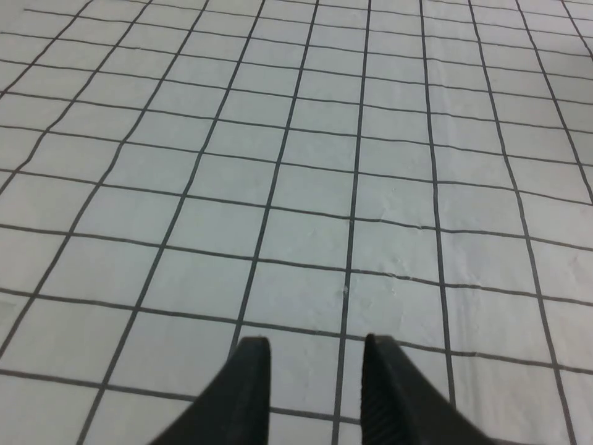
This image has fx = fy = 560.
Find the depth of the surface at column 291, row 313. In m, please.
0.271 m.
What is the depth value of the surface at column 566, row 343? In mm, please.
Depth: 268 mm.
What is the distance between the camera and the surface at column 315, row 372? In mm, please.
Looks like 249 mm.
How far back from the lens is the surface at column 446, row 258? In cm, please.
I'd estimate 30.4 cm.
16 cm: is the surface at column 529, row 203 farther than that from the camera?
Yes
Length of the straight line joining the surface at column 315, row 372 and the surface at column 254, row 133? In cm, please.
Straight line: 18.5 cm.
